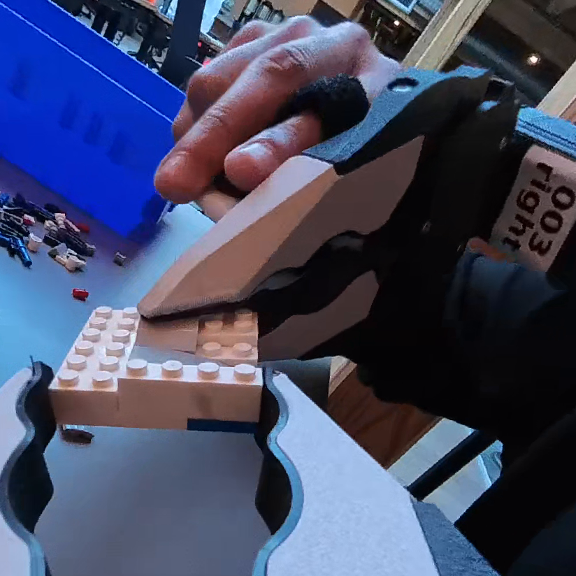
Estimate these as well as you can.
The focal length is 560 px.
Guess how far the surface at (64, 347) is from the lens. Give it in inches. 12.2 in.
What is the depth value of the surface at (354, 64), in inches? 9.2 in.
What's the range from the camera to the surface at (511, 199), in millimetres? 251 mm.
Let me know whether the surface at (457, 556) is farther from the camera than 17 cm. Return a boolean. False
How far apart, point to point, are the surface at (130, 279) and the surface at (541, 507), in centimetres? 31.7 cm.
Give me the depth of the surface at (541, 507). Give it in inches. 13.4 in.
